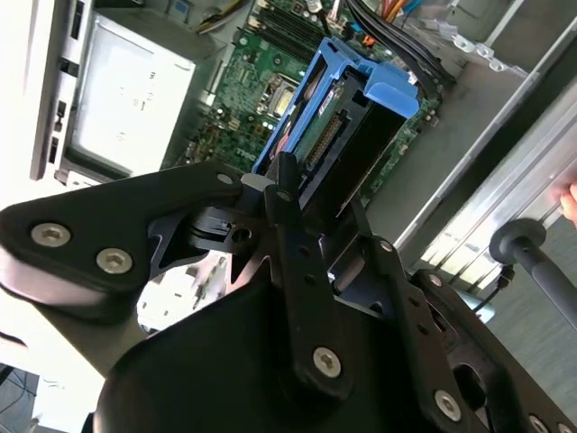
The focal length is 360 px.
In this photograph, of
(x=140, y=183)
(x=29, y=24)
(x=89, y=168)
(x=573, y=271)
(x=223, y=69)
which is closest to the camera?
(x=140, y=183)

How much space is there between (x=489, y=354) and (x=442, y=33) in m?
0.286

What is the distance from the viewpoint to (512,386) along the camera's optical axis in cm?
8.6

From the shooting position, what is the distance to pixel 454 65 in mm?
413

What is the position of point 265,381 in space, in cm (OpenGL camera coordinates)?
(-0.4, -3.0, -6.4)

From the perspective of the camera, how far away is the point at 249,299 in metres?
0.080

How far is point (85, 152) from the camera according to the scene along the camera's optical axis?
1.042ft

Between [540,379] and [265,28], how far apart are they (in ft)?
8.352

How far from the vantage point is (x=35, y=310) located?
64 mm

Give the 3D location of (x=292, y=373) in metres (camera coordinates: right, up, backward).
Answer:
(0.001, -0.028, -0.062)

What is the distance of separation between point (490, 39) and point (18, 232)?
0.317m

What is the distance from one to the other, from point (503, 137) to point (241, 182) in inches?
10.35

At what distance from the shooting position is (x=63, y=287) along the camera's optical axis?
0.063m

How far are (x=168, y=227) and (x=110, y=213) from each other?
17 millimetres

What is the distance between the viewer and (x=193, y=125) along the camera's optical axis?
440 mm

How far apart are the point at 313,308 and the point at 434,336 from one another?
3.2cm

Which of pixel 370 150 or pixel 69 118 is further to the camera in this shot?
pixel 69 118

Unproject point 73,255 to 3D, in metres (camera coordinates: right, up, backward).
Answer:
(-0.040, -0.008, -0.066)

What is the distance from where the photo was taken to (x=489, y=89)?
34.7 cm

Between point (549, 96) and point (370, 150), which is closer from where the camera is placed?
point (370, 150)

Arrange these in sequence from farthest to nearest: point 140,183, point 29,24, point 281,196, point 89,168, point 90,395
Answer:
point 89,168, point 29,24, point 281,196, point 140,183, point 90,395

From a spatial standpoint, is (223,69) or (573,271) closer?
(223,69)

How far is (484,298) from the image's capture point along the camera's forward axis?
0.601 meters
